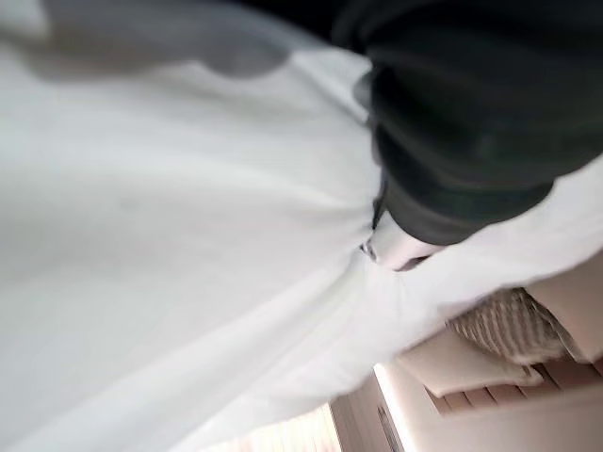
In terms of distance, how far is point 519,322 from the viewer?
32.73 inches

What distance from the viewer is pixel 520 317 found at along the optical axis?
0.827m

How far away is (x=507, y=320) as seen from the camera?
2.785 ft

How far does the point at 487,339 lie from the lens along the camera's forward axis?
913 mm

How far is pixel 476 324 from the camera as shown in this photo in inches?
36.02
